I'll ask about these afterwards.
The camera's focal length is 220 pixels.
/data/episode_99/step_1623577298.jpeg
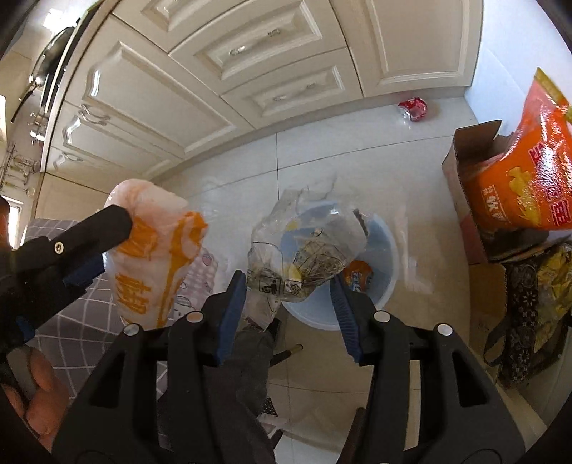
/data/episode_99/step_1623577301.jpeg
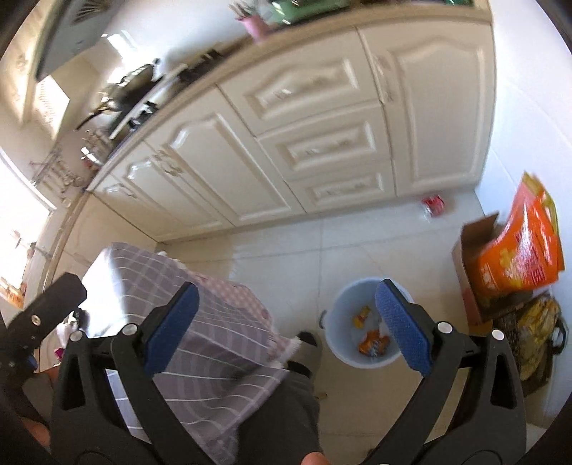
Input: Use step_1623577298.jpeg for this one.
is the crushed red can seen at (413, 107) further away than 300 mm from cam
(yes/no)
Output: Yes.
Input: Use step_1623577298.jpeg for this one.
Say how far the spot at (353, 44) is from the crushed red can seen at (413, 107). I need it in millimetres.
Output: 312
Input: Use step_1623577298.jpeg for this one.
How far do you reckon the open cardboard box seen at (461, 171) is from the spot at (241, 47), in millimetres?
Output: 622
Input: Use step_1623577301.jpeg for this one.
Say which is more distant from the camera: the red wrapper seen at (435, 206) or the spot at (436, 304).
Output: red wrapper seen at (435, 206)
